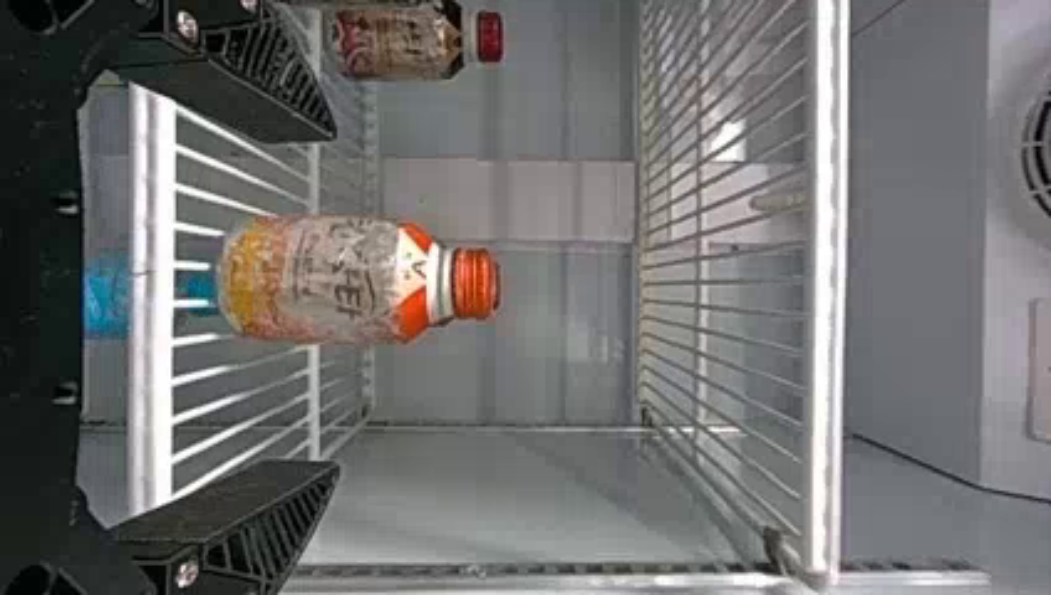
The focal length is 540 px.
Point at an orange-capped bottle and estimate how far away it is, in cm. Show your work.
Position in the image: (348, 278)
Opposite edges: (219, 280), (499, 280)
Span in the image = 499 - 219 = 280 px
Real span ≈ 13.6 cm
Distance from the camera = focal length · real span / span in the image = 540 · 13.6 / 280 = 26.2 cm
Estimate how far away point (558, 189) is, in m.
0.56
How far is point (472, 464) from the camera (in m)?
0.43
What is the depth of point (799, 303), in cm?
57.3
